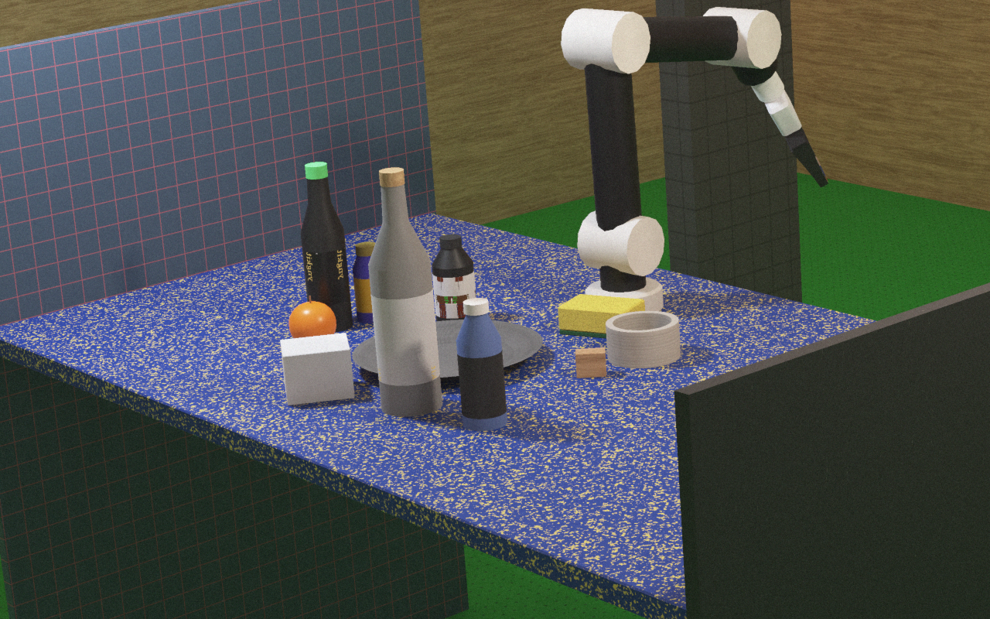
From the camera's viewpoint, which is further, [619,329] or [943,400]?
[619,329]

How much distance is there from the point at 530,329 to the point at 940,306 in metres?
0.846

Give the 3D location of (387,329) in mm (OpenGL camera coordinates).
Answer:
(-130, -24, -2970)

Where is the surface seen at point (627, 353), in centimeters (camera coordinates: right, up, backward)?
(16.9, -5.6, -311.2)

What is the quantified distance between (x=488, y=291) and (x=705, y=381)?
1.208 meters

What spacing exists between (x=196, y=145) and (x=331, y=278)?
0.448 m

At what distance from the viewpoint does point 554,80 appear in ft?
22.218

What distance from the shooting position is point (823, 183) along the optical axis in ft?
11.908

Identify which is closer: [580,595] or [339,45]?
[339,45]

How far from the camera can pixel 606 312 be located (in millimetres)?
3233

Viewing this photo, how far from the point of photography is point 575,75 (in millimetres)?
6812

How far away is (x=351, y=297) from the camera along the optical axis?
352.8cm

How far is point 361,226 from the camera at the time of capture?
3894 mm

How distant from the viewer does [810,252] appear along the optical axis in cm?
619.0

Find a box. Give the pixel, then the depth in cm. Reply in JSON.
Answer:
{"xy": [317, 369], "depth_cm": 306.4}

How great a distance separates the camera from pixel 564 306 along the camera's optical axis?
10.716 ft

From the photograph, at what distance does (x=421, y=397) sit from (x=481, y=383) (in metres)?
0.114
